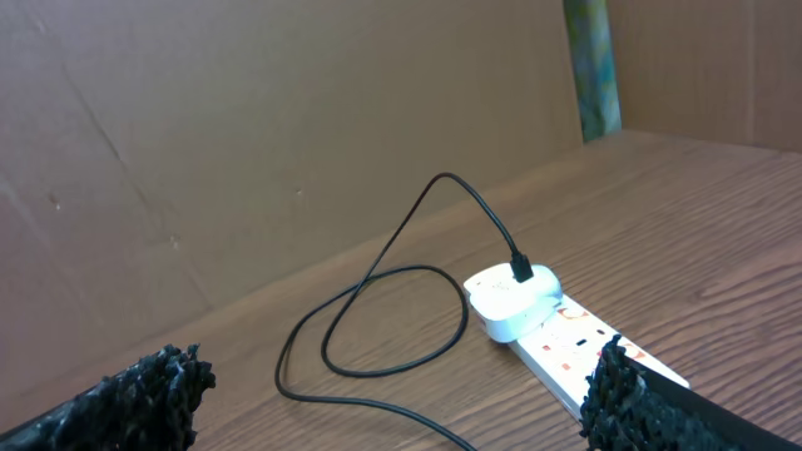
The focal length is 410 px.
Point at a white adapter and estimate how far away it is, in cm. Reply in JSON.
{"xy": [514, 305], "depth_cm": 31.3}
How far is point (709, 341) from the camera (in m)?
0.288
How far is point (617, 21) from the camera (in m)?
0.630
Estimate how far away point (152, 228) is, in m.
0.573
